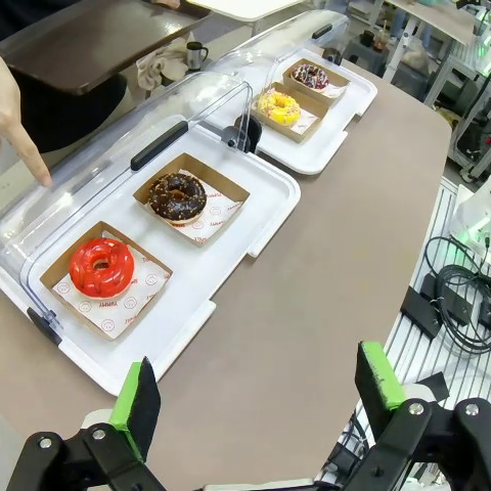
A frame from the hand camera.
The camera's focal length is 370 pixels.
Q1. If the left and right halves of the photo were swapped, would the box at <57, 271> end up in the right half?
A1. Yes.

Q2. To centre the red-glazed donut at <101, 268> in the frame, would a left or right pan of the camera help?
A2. Left.

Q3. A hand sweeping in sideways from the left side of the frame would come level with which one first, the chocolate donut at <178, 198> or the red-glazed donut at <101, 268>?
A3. The red-glazed donut.

